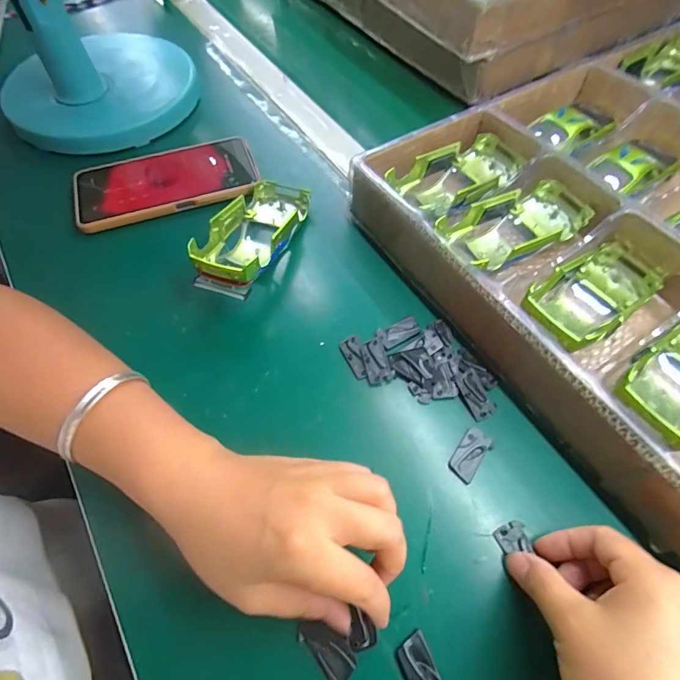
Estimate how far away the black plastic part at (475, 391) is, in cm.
28.2
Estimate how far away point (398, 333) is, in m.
0.30
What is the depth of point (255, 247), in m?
0.32
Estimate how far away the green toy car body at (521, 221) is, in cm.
32.6
